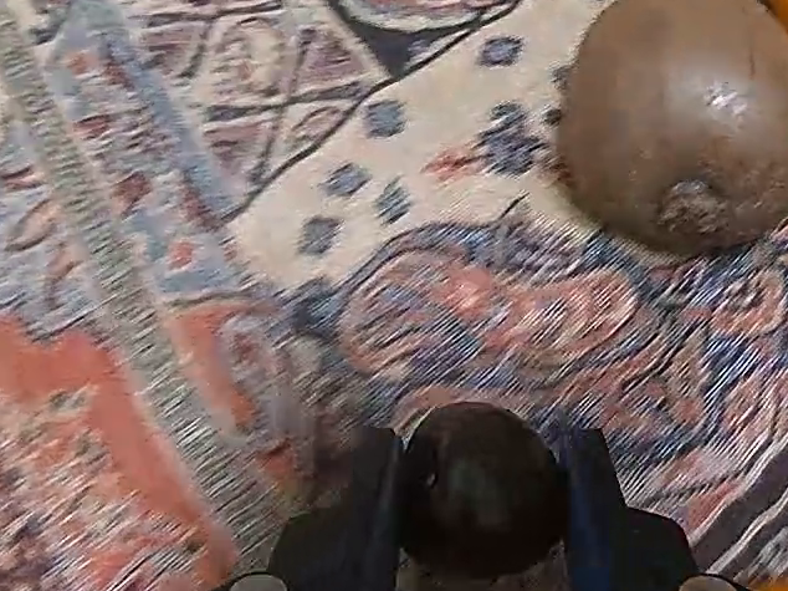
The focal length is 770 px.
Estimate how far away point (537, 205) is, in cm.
17.6
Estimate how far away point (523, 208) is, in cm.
17.5
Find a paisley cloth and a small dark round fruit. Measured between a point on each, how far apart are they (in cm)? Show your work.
Paisley cloth: pixel (71, 173), depth ≈ 17.5 cm
Small dark round fruit: pixel (479, 477), depth ≈ 10.6 cm
Gap across the image ≈ 11.7 cm
Depth gap = 17.5 - 10.6 = 6.9 cm
Total distance = √(gap across the image² + depth gap²) = √(11.7² + 6.9²) = 13.6 cm
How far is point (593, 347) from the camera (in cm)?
16.1
